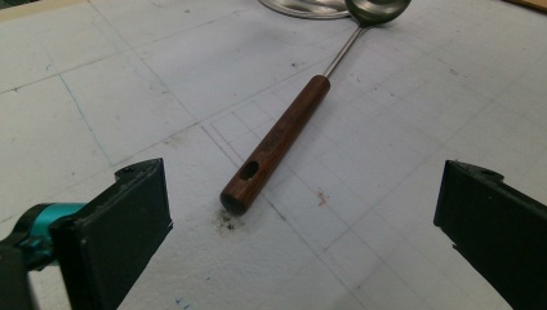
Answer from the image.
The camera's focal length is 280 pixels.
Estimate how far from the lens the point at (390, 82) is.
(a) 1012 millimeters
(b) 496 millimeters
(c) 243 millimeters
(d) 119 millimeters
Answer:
c
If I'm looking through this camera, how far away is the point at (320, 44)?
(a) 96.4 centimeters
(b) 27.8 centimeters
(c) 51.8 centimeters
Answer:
b
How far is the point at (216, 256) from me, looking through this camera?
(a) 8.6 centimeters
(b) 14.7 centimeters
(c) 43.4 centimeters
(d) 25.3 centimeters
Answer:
b
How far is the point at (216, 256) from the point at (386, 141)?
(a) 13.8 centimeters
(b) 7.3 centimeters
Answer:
a
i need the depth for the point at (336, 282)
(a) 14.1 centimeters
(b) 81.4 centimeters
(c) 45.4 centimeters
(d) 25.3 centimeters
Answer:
a
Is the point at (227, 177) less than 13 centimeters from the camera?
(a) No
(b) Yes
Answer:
a
